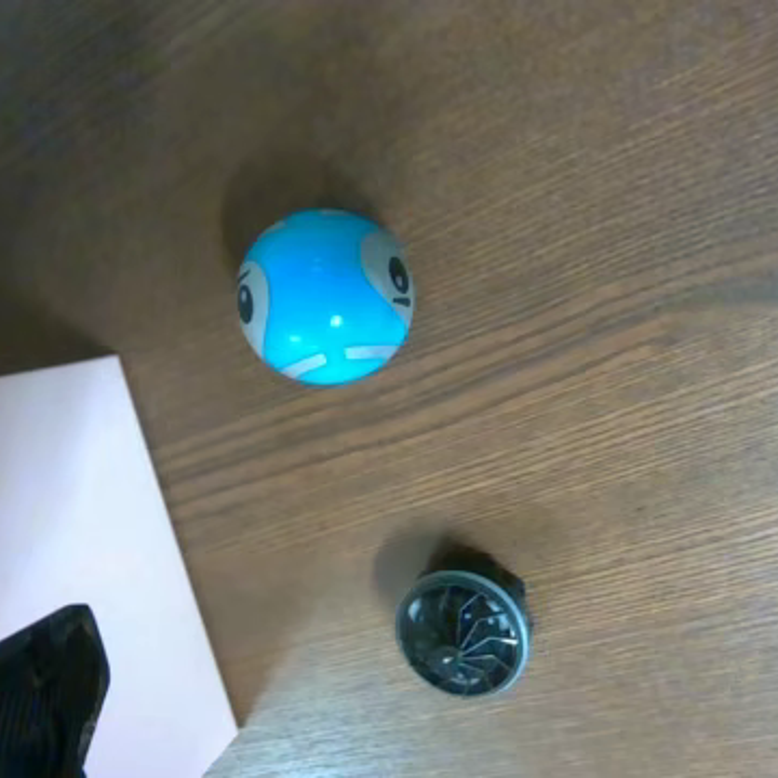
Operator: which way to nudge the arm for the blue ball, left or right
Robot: left
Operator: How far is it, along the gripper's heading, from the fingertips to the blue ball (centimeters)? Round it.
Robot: ~14cm
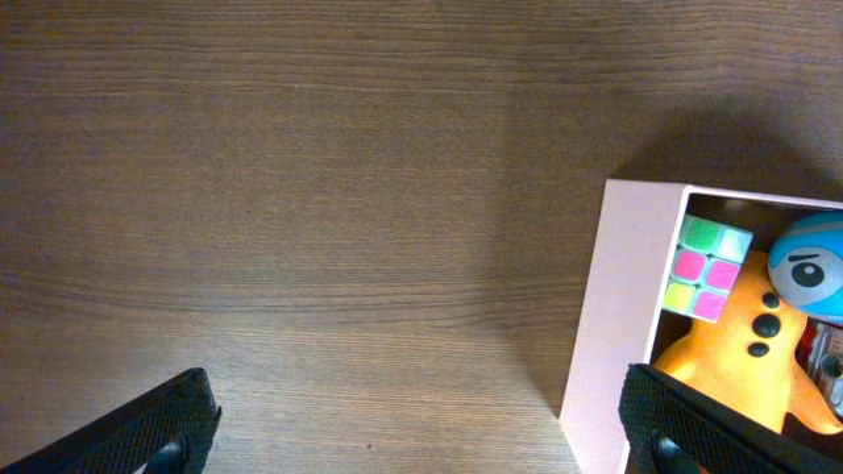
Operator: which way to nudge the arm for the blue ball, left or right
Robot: right
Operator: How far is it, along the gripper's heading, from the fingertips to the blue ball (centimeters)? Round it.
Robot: ~13cm
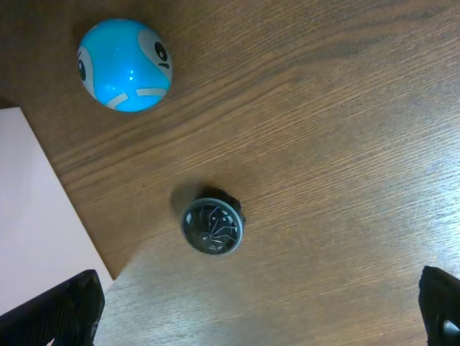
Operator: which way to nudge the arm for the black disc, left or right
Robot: left
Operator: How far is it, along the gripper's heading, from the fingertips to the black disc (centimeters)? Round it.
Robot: ~14cm
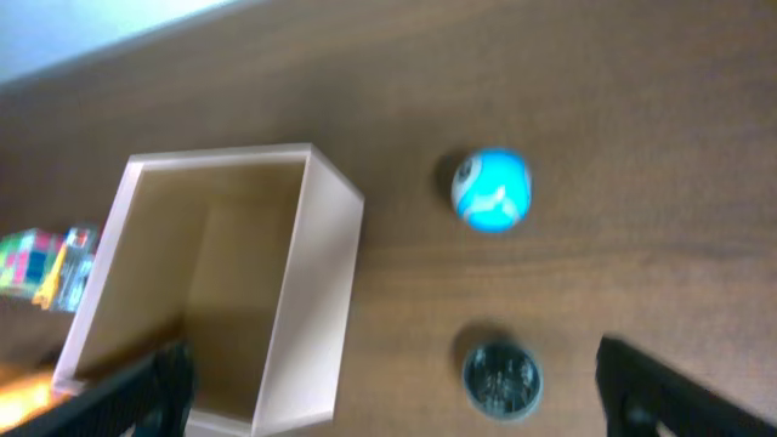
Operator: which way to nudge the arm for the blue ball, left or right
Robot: right
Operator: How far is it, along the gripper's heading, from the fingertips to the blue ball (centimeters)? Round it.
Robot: ~19cm
